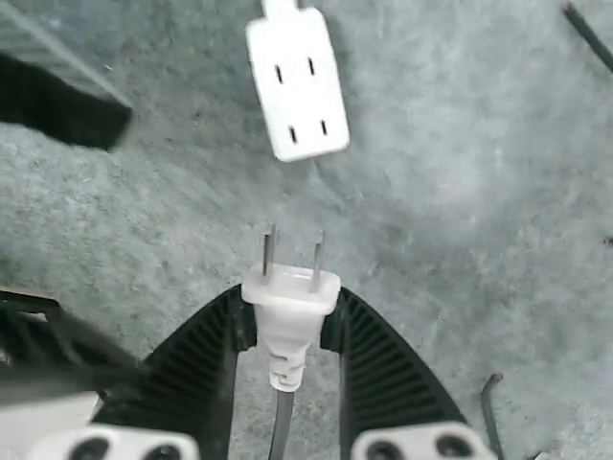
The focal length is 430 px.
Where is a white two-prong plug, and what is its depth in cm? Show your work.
Location: (289, 288)
Edge pixels: (241, 293), (321, 329)
Size in the image = √((321 - 241)² + (329 - 293)²) = 88 px
Real size ≈ 2.5 cm
Depth = focal length × real size / size in the image = 430 × 2.5 / 88 = 12.2 cm
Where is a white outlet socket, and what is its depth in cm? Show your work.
Location: (298, 91)
Edge pixels: (254, 86), (337, 67)
Size in the image = √((337 - 254)² + (86 - 67)²) = 85 px
Real size ≈ 3.1 cm
Depth = focal length × real size / size in the image = 430 × 3.1 / 85 = 15.7 cm
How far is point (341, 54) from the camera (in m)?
0.17
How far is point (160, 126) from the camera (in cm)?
18.0
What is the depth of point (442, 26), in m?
0.17
